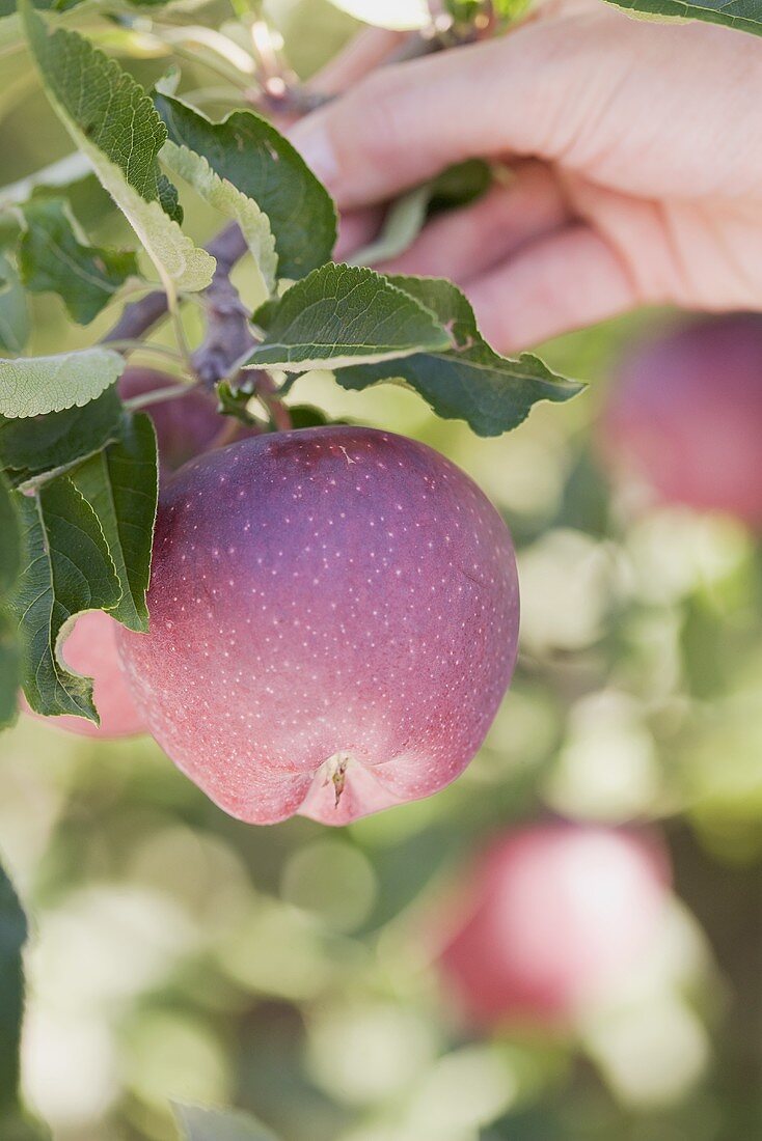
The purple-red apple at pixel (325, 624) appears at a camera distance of 12 inches.
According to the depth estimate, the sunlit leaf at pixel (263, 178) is 13 inches from the camera.
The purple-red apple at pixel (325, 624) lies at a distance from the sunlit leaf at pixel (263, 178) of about 3 inches.
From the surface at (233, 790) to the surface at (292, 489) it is 2 inches.
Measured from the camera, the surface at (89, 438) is 13 inches away.
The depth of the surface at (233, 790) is 13 inches.
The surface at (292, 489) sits 13 inches from the camera.
